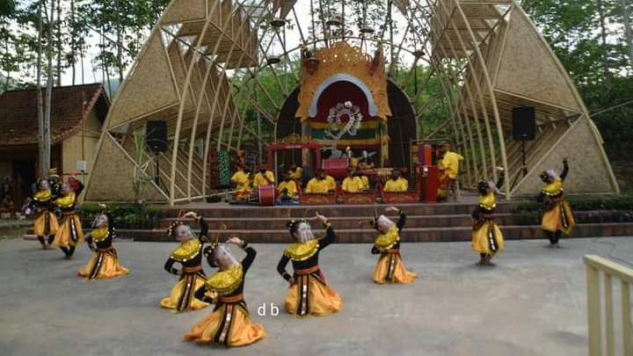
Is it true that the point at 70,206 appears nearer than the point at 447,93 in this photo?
Yes

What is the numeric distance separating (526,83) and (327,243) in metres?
9.15

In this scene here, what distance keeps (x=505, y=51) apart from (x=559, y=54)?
8.45 metres

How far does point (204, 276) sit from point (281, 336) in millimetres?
1452

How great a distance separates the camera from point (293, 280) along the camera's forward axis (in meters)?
4.84

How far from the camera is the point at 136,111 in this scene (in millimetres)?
12602

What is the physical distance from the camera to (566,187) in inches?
447

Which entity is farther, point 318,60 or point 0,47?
point 0,47

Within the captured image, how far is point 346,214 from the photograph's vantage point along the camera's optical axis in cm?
1046

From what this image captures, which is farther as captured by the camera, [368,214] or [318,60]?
[318,60]

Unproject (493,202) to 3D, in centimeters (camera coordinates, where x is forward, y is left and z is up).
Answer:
(688, -262, -36)

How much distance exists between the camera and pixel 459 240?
9.45 meters

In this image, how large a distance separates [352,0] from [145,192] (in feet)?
60.6

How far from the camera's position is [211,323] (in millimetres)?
4039

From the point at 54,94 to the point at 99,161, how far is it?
9.31 metres

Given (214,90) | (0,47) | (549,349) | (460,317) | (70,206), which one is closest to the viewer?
(549,349)

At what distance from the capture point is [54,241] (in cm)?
795

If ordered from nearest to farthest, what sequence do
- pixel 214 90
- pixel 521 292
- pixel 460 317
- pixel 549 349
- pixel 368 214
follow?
1. pixel 549 349
2. pixel 460 317
3. pixel 521 292
4. pixel 368 214
5. pixel 214 90

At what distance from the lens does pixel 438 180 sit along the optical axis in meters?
11.2

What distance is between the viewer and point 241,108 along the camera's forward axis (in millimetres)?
29797

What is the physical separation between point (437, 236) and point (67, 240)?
6.89 m

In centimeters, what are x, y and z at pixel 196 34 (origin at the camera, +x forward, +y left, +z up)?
(1355, 350, 418)

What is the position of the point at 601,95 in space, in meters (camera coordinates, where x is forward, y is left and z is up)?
(17.25, -10.59, 3.07)
